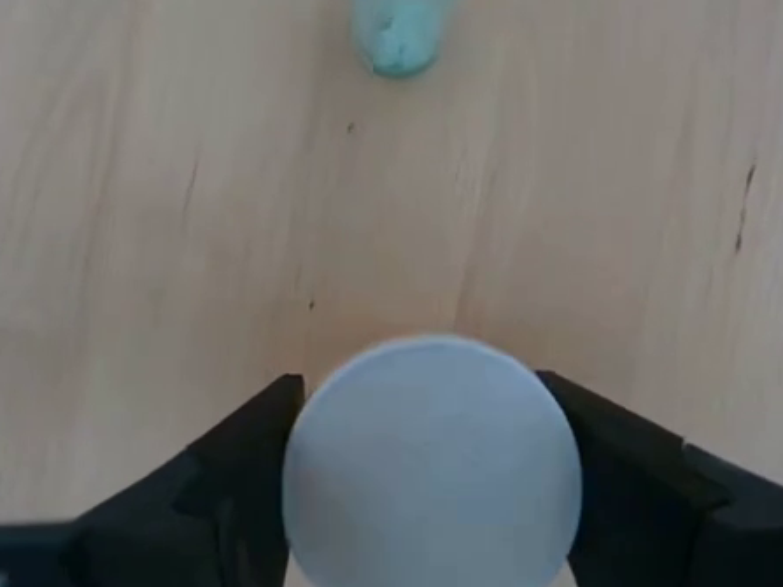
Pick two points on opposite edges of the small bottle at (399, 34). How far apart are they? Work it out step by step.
Actual span ≈ 2.3 cm
Edges: (352, 34), (442, 34)
Apparent span = 442 − 352 = 90 px
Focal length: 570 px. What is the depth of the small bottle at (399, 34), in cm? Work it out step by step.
Depth = focal length × actual span ÷ apparent span = 570 × 2.3 ÷ 90 = 14.6 cm
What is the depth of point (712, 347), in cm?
14.3
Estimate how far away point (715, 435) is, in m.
0.14
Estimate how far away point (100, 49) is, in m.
0.15
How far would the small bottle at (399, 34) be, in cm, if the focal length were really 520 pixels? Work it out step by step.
Depth = focal length × actual span ÷ apparent span = 520 × 2.3 ÷ 90 = 13.3 cm
